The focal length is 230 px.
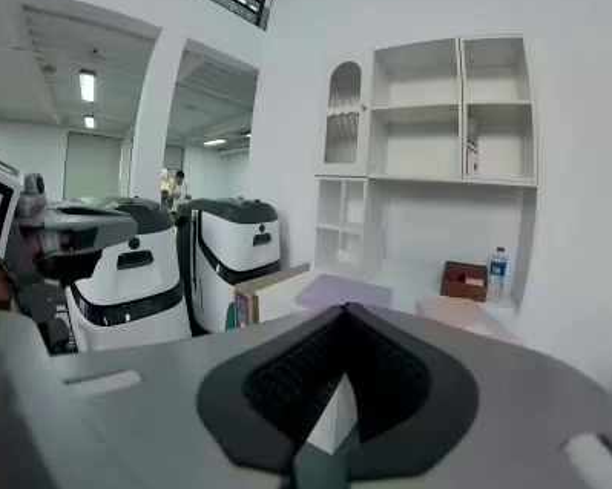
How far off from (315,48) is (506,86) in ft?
4.610

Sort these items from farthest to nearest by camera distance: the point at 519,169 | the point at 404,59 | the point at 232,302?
the point at 232,302, the point at 404,59, the point at 519,169

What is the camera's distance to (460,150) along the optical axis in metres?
0.711

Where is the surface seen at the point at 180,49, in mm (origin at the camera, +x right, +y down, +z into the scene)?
(-1101, -1473, 1389)

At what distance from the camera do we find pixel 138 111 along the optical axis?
141.3cm

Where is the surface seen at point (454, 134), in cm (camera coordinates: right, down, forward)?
(71.5, -51.6, 88.5)

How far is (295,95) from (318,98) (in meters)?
0.273

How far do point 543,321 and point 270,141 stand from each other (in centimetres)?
210.8

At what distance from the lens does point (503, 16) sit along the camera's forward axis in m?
0.535

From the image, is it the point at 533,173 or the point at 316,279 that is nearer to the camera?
the point at 533,173

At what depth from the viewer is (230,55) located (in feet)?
5.559

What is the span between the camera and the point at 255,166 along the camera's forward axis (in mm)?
2019

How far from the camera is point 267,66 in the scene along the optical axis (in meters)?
1.818

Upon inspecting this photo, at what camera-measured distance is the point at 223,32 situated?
1550mm

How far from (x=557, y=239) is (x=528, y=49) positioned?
771 millimetres

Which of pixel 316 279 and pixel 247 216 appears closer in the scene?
pixel 316 279

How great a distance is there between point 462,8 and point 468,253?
1.373 m

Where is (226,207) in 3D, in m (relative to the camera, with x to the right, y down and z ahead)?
(-0.489, -0.211, 1.402)

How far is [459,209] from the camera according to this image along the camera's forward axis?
97.4 centimetres

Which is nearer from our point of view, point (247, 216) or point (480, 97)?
point (480, 97)

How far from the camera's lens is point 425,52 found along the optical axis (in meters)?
0.747

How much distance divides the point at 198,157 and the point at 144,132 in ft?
14.444

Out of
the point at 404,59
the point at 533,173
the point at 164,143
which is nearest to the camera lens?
the point at 533,173
